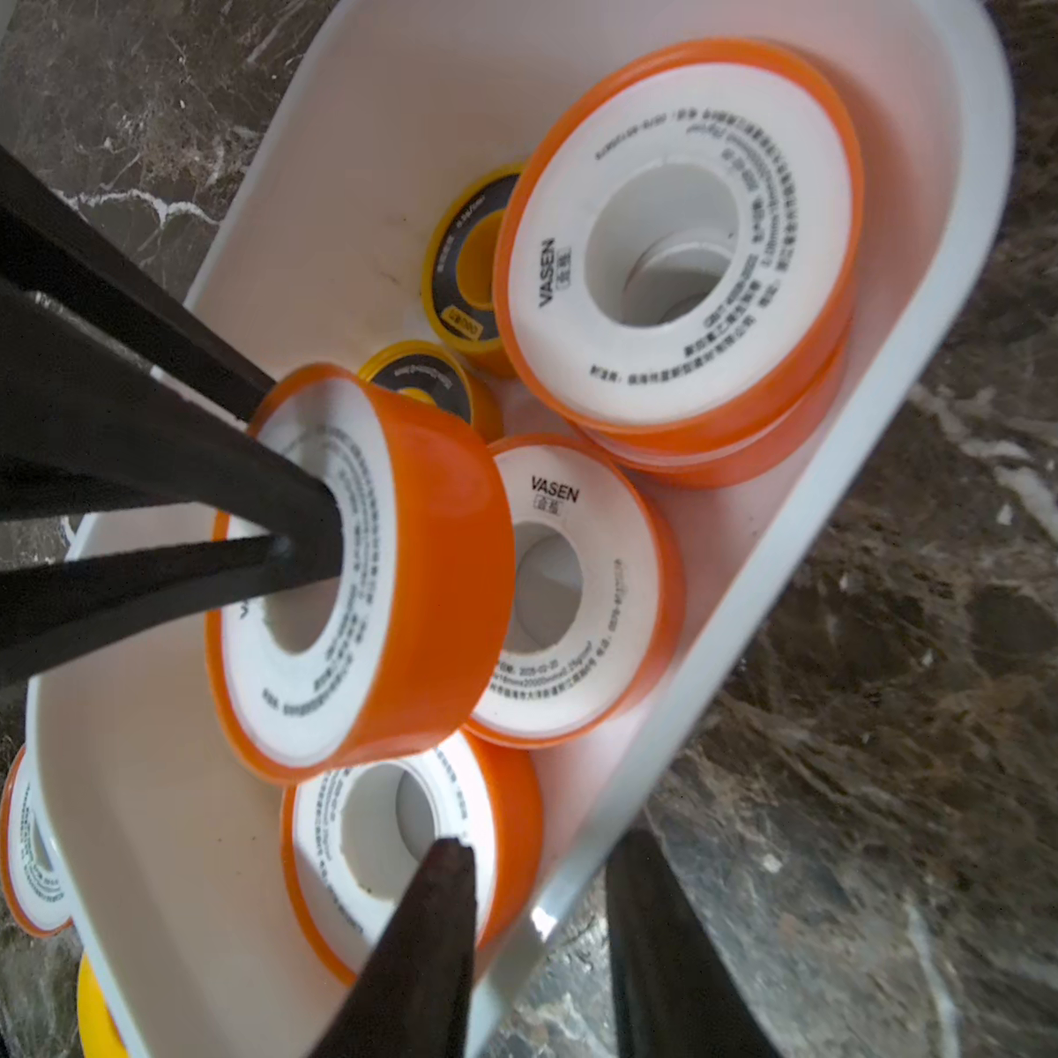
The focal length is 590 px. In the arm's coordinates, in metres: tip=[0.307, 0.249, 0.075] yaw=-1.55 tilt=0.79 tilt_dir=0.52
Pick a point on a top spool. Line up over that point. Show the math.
Top spool: at (674, 249)
Where the gripper would land: (543, 863)
Offset right in the image: about 0.021 m
Offset up in the image: about 0.110 m
Image right, in the arm's axes = (cos(yaw), sin(yaw)) = (cos(-1.55), sin(-1.55)) = (0.021, -1.000)
Image up, in the arm's axes = (-sin(yaw), cos(yaw)) = (1.000, 0.021)
Move = offset right * image right + offset up * image up = 0.021 * (0.021, -1.000) + 0.110 * (1.000, 0.021) = (0.110, -0.019) m
Target = tip + move = (0.307, 0.249) + (0.110, -0.019) = (0.417, 0.230) m
Length of the move = sqrt(0.110^2 + (-0.019)^2) = 0.112 m
Already lined up (within 0.02 m)? 0.112 >= 0.02, so no
